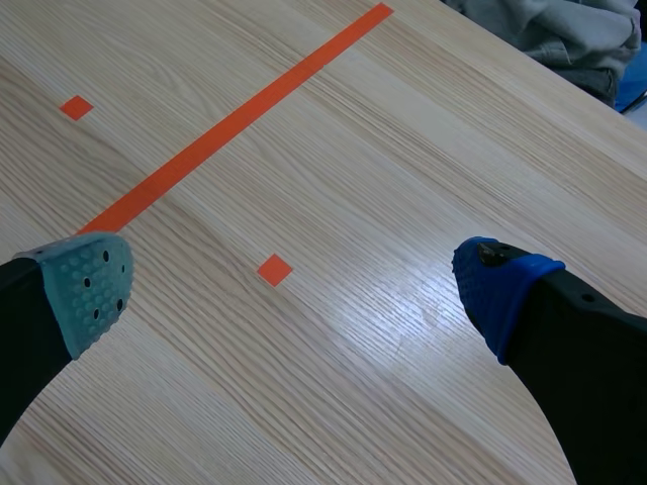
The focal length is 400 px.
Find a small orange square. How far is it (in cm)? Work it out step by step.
Location: (275, 268)
Edges: (265, 279), (283, 261)
Apparent size = √((283 − 265)² + (279 − 261)²) = 25 px
True size ≈ 2.0 cm
Depth = focal length × true size / apparent size = 400 × 2.0 / 25 = 32.0 cm
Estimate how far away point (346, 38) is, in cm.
42.9
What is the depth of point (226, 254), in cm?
30.5
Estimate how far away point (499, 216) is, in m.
0.365
